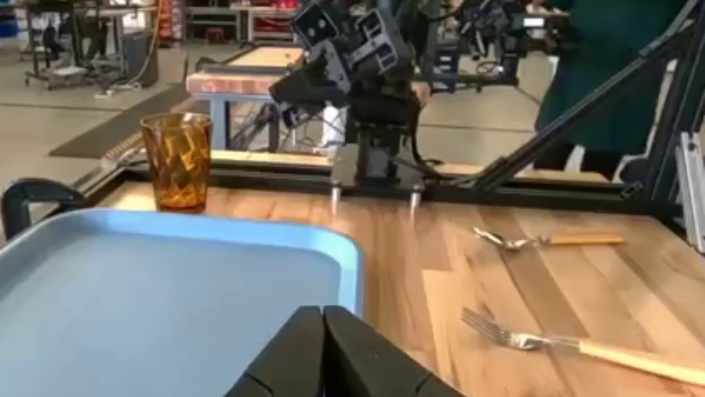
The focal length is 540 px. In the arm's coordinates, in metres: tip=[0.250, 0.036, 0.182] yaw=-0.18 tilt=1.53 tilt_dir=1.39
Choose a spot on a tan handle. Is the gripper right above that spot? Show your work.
Tan handle: at (704, 374)
Where the gripper would land: below the picture
Offset right in the picture: about 0.304 m
Offset up in the picture: about 0.233 m
Picture right, in the arm's axes = (cos(yaw), sin(yaw)) = (cos(-0.18), sin(-0.18)) = (0.984, -0.179)
Picture up, in the arm's axes = (-sin(yaw), cos(yaw)) = (0.179, 0.984)
Move = offset right * picture right + offset up * picture up = 0.304 * (0.984, -0.179) + 0.233 * (0.179, 0.984) = (0.341, 0.175) m
Target = tip + move = (0.250, 0.036) + (0.341, 0.175) = (0.591, 0.211) m
Distance to move = sqrt(0.341^2 + 0.175^2) = 0.383 m
Lined up (within 0.02 m)? 0.383 >= 0.02, so no
